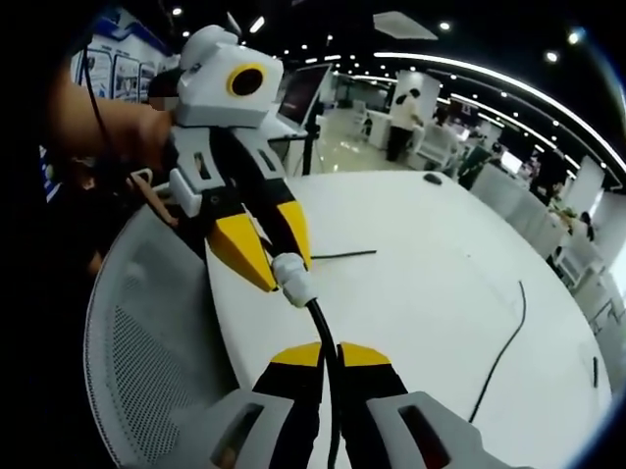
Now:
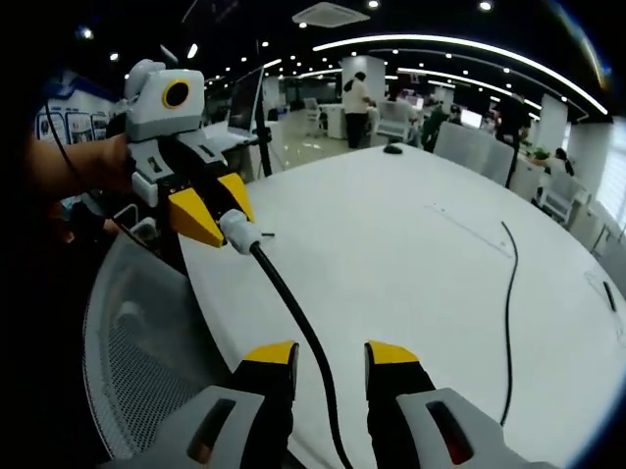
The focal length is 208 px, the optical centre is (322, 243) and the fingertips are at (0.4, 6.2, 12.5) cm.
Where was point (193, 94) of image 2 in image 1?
[266, 87]
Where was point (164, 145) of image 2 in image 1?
[216, 140]
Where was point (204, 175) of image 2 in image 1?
[261, 196]
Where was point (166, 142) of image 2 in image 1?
[219, 136]
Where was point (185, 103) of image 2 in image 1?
[254, 95]
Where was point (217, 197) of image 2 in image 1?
[272, 227]
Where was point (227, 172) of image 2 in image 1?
[288, 197]
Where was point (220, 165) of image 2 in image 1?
[281, 184]
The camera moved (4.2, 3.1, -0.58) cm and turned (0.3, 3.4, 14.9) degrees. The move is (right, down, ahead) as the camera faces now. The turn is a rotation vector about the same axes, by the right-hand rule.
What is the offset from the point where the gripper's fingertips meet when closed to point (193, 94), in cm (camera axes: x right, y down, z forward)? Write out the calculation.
Same point in image 1: (266, 87)
Lens distortion: too large to triangulate
Depth ~ 13.5 cm
Right of the camera ~ -12.7 cm
Down from the camera ~ -14.7 cm
Offset = (right, down, depth) - fingertips = (-12.7, -14.7, 13.5) - (0.4, 6.2, 12.5) = (-13.1, -20.9, 1.0) cm
Between the fingers? no
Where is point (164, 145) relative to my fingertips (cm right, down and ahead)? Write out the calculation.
Same point in image 1: (216, 140)
Lens distortion: too large to triangulate
Depth ~ 13.6 cm
Right of the camera ~ -14.8 cm
Down from the camera ~ -9.2 cm
Offset = (right, down, depth) - fingertips = (-14.8, -9.2, 13.6) - (0.4, 6.2, 12.5) = (-15.2, -15.4, 1.1) cm
Between the fingers? no
